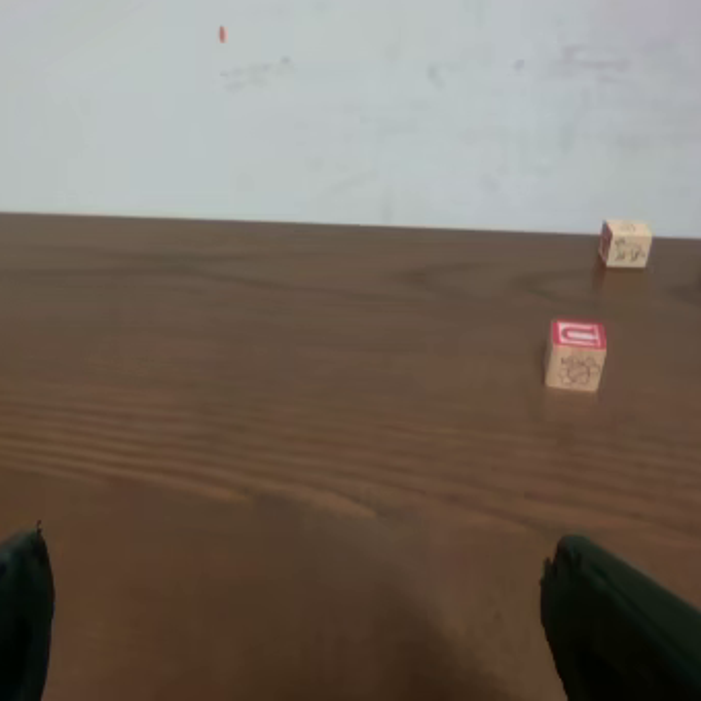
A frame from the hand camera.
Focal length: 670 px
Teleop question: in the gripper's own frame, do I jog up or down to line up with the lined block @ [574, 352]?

down

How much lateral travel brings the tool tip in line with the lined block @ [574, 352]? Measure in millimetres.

158 mm to the right

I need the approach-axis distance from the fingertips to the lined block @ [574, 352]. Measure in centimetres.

about 26.7 cm

